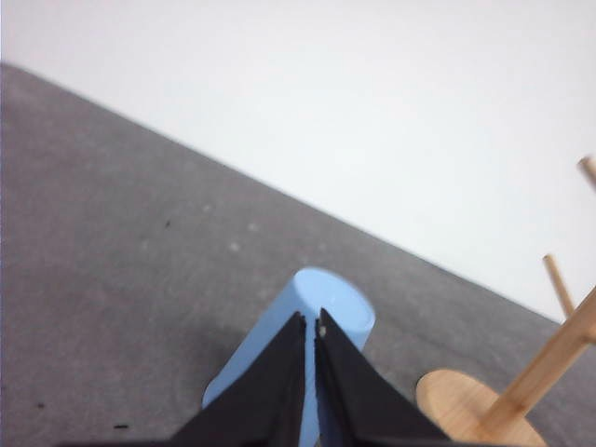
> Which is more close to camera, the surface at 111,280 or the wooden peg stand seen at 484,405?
the surface at 111,280
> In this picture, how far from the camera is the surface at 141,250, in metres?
0.401 m
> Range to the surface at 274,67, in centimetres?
66.9 cm
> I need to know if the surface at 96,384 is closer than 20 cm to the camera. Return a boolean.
false
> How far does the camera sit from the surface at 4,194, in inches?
14.8 in
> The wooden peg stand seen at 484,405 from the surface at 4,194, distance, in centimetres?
50.1 cm
